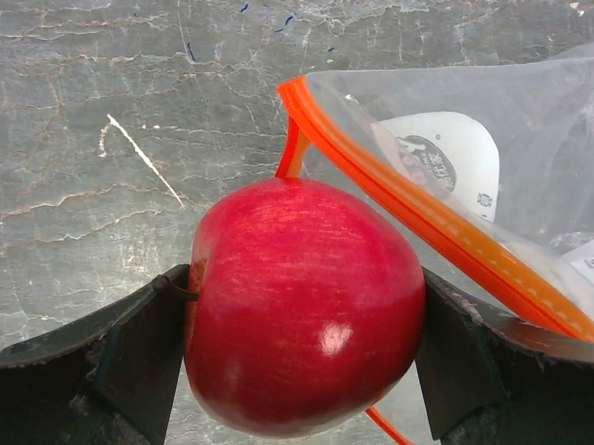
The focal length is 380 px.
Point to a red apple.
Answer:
[303,303]

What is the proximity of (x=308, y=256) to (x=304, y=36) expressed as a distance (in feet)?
0.614

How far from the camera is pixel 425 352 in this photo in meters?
0.123

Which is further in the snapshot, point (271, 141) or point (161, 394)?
point (271, 141)

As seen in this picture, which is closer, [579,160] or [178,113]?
[178,113]

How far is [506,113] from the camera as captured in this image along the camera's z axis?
0.260m

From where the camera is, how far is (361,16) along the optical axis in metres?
0.242

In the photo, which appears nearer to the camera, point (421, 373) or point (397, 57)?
point (421, 373)

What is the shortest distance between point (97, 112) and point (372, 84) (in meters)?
0.168

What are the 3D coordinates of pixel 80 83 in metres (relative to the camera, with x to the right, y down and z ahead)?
(-0.125, -0.080, 0.220)

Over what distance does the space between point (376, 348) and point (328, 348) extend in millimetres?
14

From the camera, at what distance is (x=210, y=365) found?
9.7cm

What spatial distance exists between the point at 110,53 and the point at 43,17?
4.0 cm

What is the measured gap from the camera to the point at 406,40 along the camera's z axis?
9.71 inches

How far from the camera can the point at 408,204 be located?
119 mm

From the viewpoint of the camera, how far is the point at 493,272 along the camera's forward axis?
10.9 cm

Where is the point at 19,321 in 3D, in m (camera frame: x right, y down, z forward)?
(-0.159, 0.057, 0.218)

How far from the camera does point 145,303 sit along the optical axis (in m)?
0.105
